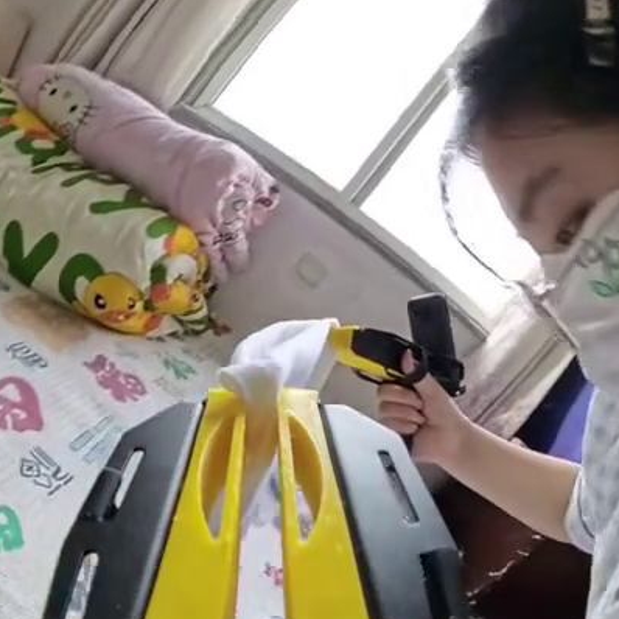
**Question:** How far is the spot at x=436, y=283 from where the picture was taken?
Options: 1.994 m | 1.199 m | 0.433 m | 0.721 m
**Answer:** 1.994 m

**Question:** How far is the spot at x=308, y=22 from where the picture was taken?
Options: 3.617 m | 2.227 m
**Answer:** 2.227 m

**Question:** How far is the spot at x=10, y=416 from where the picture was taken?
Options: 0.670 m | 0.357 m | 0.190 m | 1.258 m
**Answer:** 0.670 m

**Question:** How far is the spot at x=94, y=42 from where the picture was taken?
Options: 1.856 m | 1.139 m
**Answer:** 1.856 m

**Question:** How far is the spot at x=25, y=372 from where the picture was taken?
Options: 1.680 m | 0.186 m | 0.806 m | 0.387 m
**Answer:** 0.806 m

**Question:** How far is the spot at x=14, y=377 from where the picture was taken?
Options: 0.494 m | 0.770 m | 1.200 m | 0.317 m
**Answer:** 0.770 m

